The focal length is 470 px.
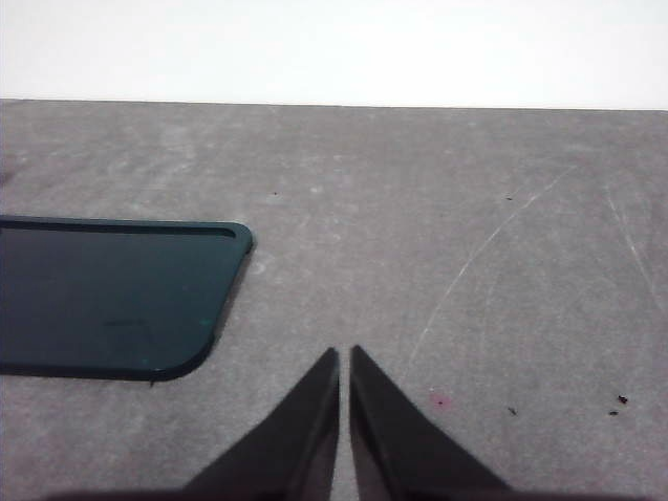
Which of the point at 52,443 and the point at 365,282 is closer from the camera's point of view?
the point at 52,443

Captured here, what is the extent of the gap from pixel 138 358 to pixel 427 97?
54.9 cm

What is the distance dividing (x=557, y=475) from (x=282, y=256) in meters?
0.232

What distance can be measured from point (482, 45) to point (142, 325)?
1.856 ft

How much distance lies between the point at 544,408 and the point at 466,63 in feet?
1.735

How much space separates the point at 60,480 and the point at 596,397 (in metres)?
0.271

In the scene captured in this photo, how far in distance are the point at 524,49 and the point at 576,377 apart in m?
0.516

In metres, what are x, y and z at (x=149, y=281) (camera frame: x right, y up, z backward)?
(-0.131, -0.022, -0.339)

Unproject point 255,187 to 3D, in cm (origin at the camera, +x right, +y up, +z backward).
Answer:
(-7.8, 6.3, -47.2)

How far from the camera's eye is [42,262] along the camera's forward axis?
360 mm

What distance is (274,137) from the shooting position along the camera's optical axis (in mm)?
588

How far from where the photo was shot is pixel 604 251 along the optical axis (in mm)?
376

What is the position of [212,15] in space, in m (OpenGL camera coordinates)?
(-0.163, 0.316, -0.639)

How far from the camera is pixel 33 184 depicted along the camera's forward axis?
475mm

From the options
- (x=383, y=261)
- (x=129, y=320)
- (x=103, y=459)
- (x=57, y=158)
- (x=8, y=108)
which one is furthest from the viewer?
(x=8, y=108)

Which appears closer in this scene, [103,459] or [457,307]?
[103,459]

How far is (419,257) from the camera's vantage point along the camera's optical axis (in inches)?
14.55

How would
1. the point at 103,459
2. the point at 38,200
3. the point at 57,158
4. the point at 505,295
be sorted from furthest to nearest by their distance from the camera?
1. the point at 57,158
2. the point at 38,200
3. the point at 505,295
4. the point at 103,459

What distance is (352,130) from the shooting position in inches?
24.06

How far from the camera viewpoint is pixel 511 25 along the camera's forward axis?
0.620 meters

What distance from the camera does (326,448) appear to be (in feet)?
0.313

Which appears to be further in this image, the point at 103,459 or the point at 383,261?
the point at 383,261

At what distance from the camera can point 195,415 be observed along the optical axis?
9.77 inches
